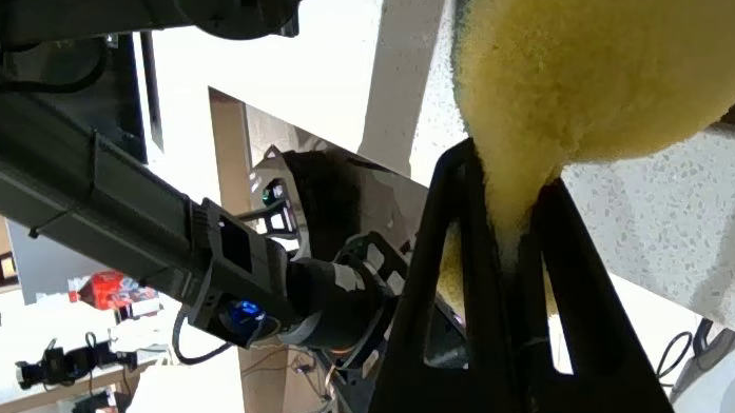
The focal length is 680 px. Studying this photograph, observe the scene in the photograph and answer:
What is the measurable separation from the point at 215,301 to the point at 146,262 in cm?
7.6

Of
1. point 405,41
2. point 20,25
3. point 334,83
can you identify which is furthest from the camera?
point 334,83

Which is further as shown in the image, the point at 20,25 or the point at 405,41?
the point at 405,41

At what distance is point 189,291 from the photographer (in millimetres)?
546

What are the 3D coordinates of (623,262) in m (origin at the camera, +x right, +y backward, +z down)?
(0.150, -0.388, 0.033)

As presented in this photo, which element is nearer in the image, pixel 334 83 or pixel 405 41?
pixel 405 41

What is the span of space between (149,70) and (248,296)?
45.37 inches

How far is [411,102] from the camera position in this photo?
1.840 feet

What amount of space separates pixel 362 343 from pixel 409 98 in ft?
0.814

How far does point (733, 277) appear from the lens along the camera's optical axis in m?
0.325

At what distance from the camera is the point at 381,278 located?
2.307 ft

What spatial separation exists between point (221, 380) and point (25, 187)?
1.096 m

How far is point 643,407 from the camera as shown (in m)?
0.080

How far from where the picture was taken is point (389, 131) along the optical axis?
0.605m

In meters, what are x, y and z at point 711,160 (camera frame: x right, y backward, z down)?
(0.170, -0.323, -0.023)

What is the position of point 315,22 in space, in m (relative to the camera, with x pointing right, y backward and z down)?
(-0.050, -0.688, -0.184)

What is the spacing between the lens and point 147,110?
1.611 metres

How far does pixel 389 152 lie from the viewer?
61.1cm

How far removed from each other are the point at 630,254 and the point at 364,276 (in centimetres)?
35.1

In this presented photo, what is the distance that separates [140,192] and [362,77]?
229 millimetres

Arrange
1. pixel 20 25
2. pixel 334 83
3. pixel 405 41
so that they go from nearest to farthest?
pixel 20 25 → pixel 405 41 → pixel 334 83

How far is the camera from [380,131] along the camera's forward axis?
2.037ft
